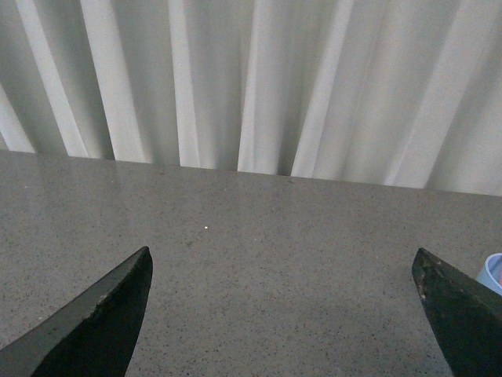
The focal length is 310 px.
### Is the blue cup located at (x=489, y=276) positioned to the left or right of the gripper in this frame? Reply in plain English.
Compared with the jaws, the blue cup located at (x=489, y=276) is off to the right.

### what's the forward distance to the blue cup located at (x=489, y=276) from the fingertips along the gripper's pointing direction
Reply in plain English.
Along the tool axis, the blue cup located at (x=489, y=276) sits beyond the tool tip by 15.9 centimeters.

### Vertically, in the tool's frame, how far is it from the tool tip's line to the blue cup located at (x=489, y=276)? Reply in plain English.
The end-effector-frame vertical offset from the gripper line to the blue cup located at (x=489, y=276) comes out to 16.9 centimeters down.

